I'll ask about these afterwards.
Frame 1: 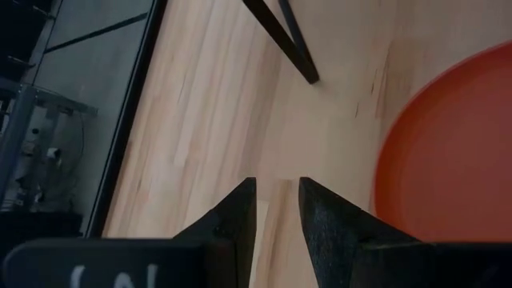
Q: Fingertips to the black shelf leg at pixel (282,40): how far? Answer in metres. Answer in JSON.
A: {"result_m": 0.138}
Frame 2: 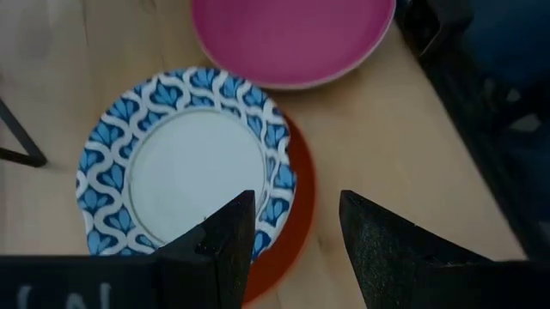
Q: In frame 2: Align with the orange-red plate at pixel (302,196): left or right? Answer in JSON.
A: {"result": "right"}
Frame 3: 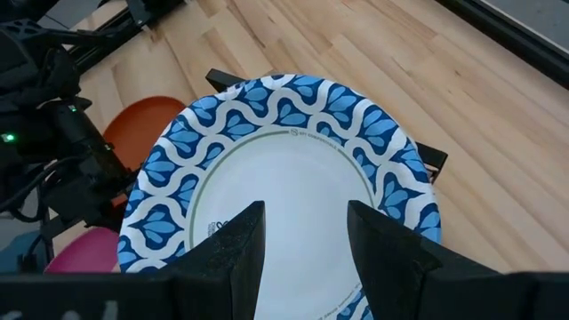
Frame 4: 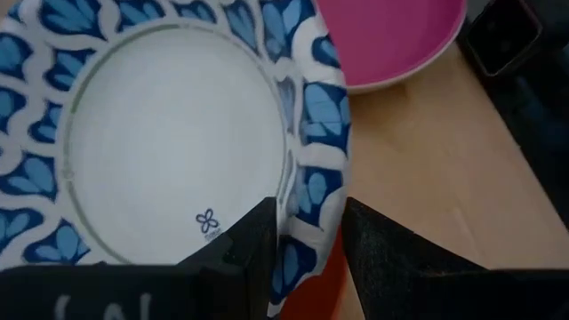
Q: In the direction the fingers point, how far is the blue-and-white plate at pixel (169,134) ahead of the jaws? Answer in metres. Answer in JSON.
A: {"result_m": 0.055}
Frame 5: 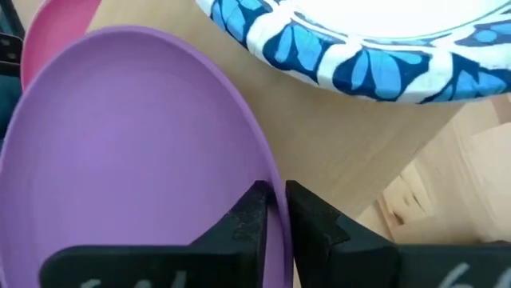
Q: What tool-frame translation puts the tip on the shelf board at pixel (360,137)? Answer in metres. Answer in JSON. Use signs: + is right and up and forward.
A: {"right_m": 0.039, "up_m": 0.017, "forward_m": 0.020}
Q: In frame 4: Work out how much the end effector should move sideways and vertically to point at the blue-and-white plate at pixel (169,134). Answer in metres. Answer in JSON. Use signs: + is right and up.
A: {"right_m": -0.074, "up_m": 0.017}
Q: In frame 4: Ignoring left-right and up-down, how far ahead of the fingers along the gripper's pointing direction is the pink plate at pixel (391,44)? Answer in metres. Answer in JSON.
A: {"result_m": 0.144}
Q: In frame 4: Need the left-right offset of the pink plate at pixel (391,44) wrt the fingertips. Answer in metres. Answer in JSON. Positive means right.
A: {"right_m": 0.071}
